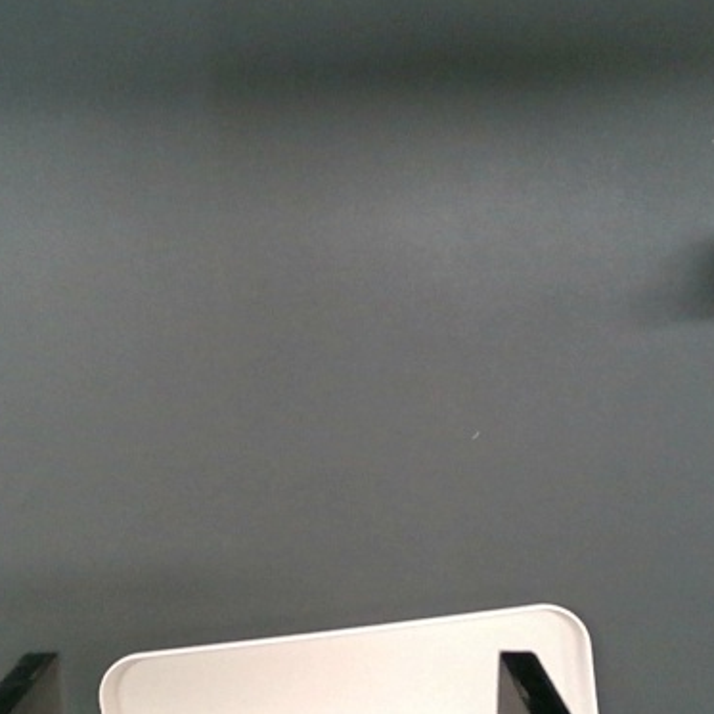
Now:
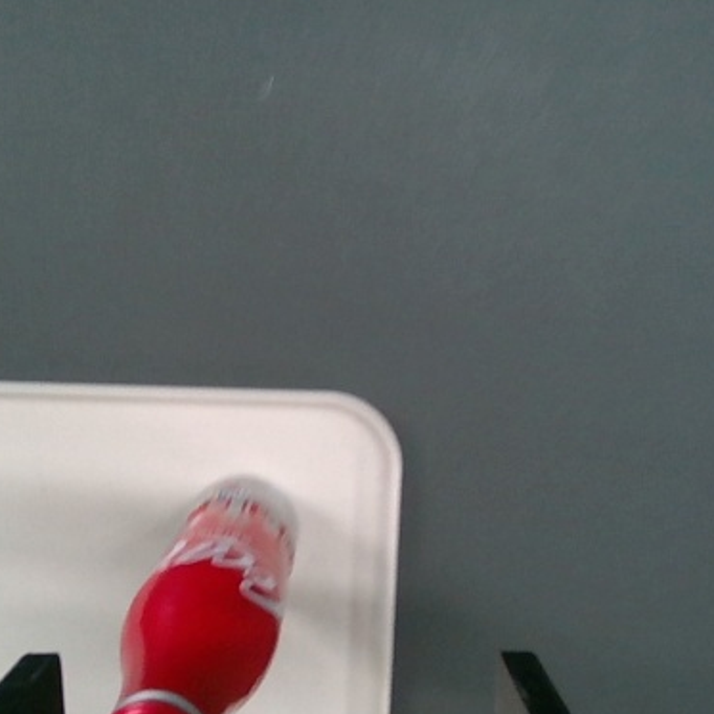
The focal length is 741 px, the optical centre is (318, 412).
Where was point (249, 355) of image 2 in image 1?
[480, 590]
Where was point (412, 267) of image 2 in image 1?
[568, 525]
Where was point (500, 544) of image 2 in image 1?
[648, 677]
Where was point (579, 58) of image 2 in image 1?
[645, 395]
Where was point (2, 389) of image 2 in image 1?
[335, 634]
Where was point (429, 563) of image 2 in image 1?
[607, 696]
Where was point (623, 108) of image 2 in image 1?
[675, 417]
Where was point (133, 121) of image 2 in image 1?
[395, 470]
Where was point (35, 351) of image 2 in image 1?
[352, 608]
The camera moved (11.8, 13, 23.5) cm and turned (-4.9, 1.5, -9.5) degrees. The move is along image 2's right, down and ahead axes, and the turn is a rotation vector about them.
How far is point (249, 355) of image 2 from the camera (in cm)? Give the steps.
Match in image 1: (480, 590)
Lens distortion: small
Corrected for the turn = (480, 590) rotated by (4.9, -1.5, 9.5) degrees = (432, 546)
Parallax in y = 546 − 355 = 191 px
Pixels from centre = 546 − 412 = 134 px
Depth = (focal length × move down − pixels from centre × move ahead) / parallax = (741 × 13 − 134 × 23.5) / 191 = (9633 − 3149) / 191 = 6484 / 191 = 33.9 cm
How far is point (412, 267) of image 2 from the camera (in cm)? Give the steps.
Match in image 1: (568, 525)
Lens distortion: small
Corrected for the turn = (568, 525) rotated by (4.9, -1.5, 9.5) degrees = (528, 498)
Parallax in y = 498 − 267 = 231 px
Pixels from centre = 498 − 412 = 86 px
Depth = (focal length × move down − pixels from centre × move ahead) / parallax = (741 × 13 − 86 × 23.5) / 231 = (9633 − 2021) / 231 = 7612 / 231 = 33.0 cm
